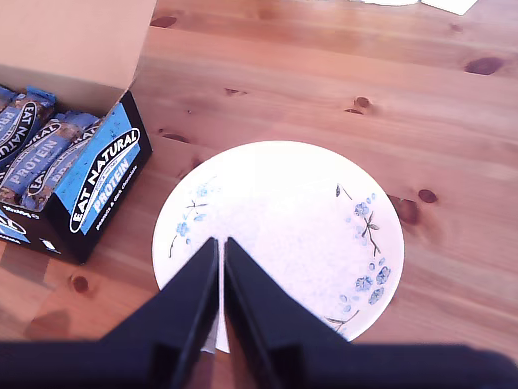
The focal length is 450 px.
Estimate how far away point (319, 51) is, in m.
0.555
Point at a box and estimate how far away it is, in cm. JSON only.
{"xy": [59, 18], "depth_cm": 46.1}
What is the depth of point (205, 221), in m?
0.403
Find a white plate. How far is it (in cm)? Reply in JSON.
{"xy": [297, 203], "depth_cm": 40.4}
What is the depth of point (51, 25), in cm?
46.2
